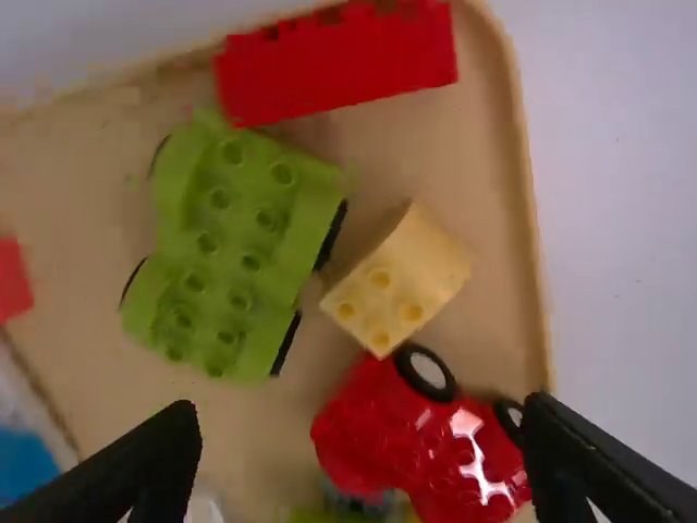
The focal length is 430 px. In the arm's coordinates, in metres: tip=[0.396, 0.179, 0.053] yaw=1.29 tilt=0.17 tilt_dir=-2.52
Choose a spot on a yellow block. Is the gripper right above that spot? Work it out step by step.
Yellow block: at (398, 281)
Going straight down, the gripper lands at: (381, 311)
Offset right in the image: about 0.005 m
Offset up in the image: about 0.012 m
Image right, in the arm's axes = (cos(yaw), sin(yaw)) = (cos(1.29), sin(1.29)) = (0.277, 0.961)
Image up, in the arm's axes = (-sin(yaw), cos(yaw)) = (-0.961, 0.277)
Move = offset right * image right + offset up * image up = 0.005 * (0.277, 0.961) + 0.012 * (-0.961, 0.277) = (-0.010, 0.008) m
New position = tip + move = (0.396, 0.179) + (-0.010, 0.008) = (0.386, 0.187) m
Distance to move = sqrt((-0.010)^2 + 0.008^2) = 0.013 m
Lined up (within 0.02 m)? 0.013 < 0.02, so yes
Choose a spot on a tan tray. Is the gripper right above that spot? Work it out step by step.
Tan tray: at (528, 218)
Going straight down, the gripper lands at: (381, 311)
Offset right in the image: about 0.050 m
Offset up in the image: about 0.029 m
Image right, in the arm's axes = (cos(yaw), sin(yaw)) = (cos(1.29), sin(1.29)) = (0.277, 0.961)
Image up, in the arm's axes = (-sin(yaw), cos(yaw)) = (-0.961, 0.277)
Move = offset right * image right + offset up * image up = 0.050 * (0.277, 0.961) + 0.029 * (-0.961, 0.277) = (-0.014, 0.056) m
New position = tip + move = (0.396, 0.179) + (-0.014, 0.056) = (0.382, 0.235) m
Distance to move = sqrt((-0.014)^2 + 0.056^2) = 0.058 m
Lined up (within 0.02 m)? 0.058 >= 0.02, so no
